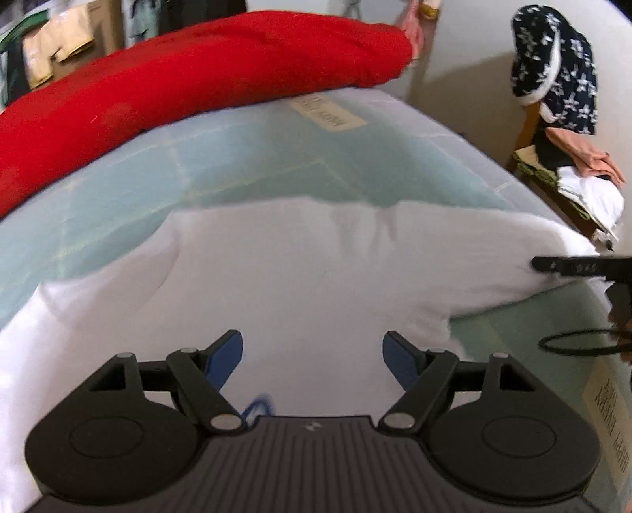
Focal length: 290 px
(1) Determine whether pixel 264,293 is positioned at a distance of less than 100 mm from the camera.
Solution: Nope
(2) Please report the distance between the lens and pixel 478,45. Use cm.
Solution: 103 cm
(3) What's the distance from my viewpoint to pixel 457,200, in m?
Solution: 0.33 m
